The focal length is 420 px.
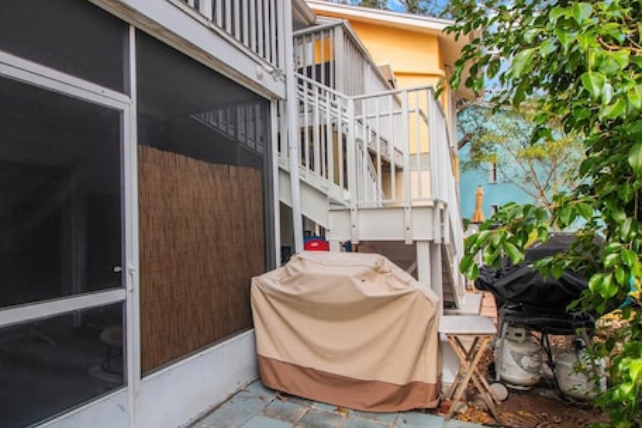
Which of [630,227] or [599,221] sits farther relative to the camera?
[599,221]

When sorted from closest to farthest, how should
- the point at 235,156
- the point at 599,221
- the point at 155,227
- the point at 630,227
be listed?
the point at 630,227 < the point at 599,221 < the point at 155,227 < the point at 235,156

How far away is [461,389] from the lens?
320 cm

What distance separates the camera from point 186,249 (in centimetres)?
301

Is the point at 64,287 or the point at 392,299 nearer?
the point at 64,287

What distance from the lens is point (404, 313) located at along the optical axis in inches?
123

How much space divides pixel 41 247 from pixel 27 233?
0.10m

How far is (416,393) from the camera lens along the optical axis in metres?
3.12

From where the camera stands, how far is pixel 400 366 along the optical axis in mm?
3125

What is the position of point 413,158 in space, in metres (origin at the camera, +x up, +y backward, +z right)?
(1.12, -8.88, 1.83)

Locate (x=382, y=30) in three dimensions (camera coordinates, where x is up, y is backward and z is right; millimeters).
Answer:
(4250, -10108, 1370)

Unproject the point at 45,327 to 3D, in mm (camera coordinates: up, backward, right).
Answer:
(-559, -1964, -1357)

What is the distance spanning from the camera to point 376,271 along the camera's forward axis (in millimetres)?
3331

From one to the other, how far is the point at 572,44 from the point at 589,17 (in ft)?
0.50

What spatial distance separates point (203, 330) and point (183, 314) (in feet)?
0.89

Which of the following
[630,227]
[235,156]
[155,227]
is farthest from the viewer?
[235,156]

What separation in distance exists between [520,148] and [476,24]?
10271 millimetres

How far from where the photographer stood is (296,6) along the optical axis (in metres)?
6.11

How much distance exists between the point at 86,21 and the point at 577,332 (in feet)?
12.4

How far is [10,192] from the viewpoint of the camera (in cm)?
183

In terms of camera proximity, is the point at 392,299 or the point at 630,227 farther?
the point at 392,299

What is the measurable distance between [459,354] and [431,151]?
1.91 meters

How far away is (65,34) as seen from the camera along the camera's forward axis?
7.18ft
